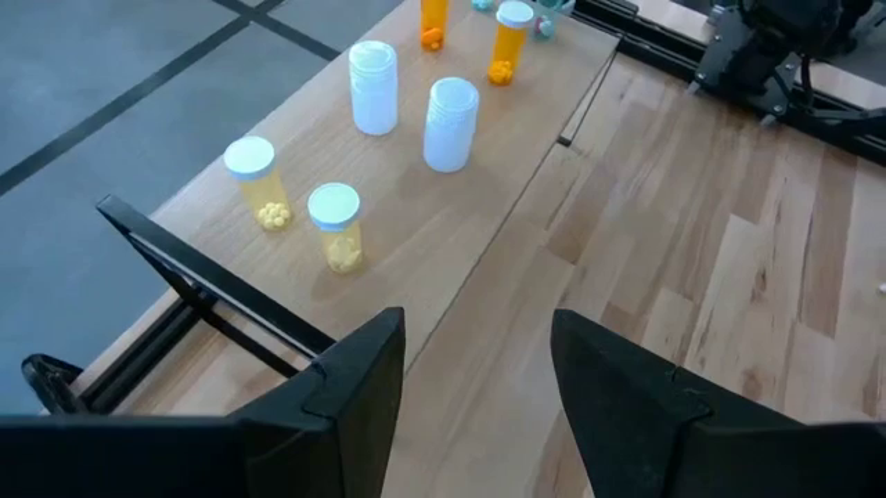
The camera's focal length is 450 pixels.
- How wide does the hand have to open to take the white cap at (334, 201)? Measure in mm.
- 27 millimeters
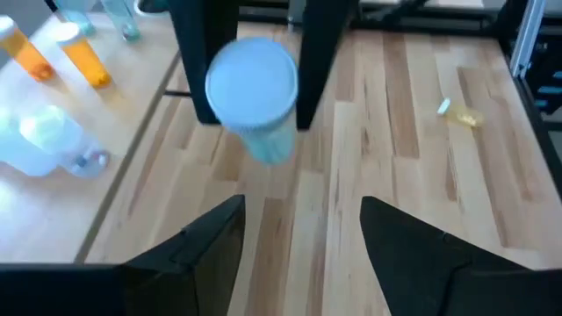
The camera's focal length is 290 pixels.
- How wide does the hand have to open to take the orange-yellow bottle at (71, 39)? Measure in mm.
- 23 millimeters
